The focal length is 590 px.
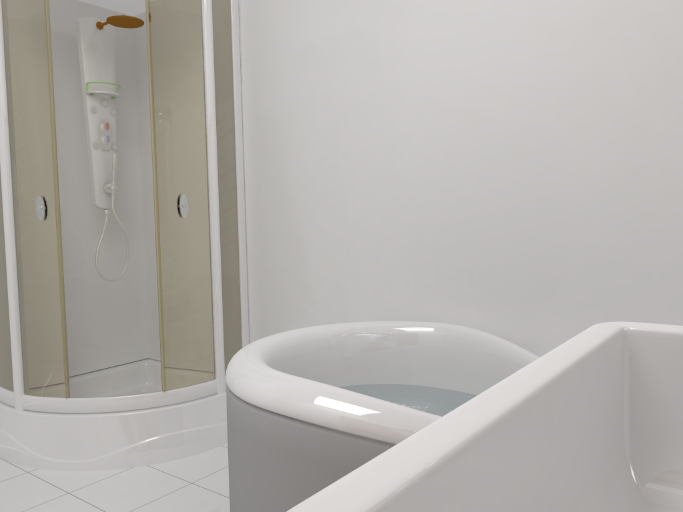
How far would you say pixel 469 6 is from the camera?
218 centimetres

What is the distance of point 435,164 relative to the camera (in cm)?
230

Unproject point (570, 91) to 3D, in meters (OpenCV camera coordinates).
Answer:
(0.77, -0.55, 1.98)

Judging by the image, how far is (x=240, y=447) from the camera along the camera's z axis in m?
1.59

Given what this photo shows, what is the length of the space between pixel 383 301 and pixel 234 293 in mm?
801

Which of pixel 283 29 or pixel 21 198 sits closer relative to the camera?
pixel 21 198

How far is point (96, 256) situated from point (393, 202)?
1594 millimetres

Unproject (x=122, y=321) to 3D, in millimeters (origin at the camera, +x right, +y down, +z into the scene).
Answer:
(-1248, 371, 3370)

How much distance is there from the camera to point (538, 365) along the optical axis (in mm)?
537

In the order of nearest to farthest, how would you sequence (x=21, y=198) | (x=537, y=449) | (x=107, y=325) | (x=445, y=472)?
1. (x=445, y=472)
2. (x=537, y=449)
3. (x=21, y=198)
4. (x=107, y=325)

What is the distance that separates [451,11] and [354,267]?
109cm

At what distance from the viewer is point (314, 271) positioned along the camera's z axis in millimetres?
2709

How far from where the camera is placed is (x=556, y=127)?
2.02 m

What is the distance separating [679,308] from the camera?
1831 mm

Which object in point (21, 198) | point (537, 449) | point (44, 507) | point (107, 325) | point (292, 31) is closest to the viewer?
point (537, 449)

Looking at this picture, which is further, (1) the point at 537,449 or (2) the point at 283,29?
(2) the point at 283,29

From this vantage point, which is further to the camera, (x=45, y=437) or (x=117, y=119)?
(x=117, y=119)

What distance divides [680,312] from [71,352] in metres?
2.82

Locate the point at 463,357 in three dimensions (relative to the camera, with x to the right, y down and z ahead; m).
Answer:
(0.43, 0.36, 2.11)

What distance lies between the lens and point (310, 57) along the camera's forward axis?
264 cm

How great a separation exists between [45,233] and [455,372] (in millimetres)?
1778

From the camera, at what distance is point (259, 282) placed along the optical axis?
115 inches

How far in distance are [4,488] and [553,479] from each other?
2529 millimetres
